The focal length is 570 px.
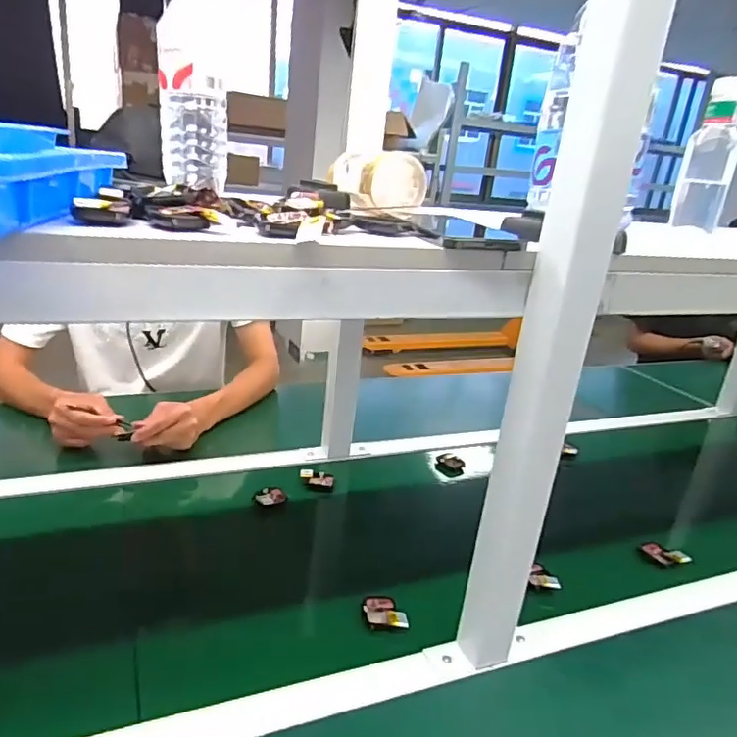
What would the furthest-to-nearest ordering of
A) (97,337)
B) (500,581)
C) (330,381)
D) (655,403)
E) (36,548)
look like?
1. (655,403)
2. (97,337)
3. (330,381)
4. (36,548)
5. (500,581)

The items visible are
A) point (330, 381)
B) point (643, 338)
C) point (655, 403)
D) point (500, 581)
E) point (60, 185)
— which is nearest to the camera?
point (60, 185)

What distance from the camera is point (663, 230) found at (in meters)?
0.838

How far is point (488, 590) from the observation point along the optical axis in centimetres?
55.7

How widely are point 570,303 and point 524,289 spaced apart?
0.044m

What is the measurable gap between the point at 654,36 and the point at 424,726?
0.568 metres

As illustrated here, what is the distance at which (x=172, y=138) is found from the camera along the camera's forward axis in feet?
1.974

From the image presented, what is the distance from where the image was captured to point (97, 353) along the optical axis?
3.506 ft

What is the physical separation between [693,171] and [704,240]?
0.092 m

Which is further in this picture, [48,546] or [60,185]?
[48,546]

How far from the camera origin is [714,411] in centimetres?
127.4

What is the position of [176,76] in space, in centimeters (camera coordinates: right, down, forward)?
(-19.3, -29.3, 56.4)

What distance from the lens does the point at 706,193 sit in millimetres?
792

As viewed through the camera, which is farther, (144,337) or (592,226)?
(144,337)

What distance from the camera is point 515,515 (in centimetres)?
51.7

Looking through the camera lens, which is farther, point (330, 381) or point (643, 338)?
point (643, 338)

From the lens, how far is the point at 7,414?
0.920 m

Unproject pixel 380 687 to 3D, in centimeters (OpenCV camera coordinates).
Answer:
(1.1, 30.4, 53.9)

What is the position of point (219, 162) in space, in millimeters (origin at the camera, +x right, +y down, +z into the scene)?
(-165, -226, 618)

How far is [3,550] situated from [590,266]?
73.9 centimetres

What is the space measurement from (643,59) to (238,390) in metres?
0.800

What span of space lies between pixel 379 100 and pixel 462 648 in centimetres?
67.2

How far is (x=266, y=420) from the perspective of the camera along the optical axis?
3.508 feet
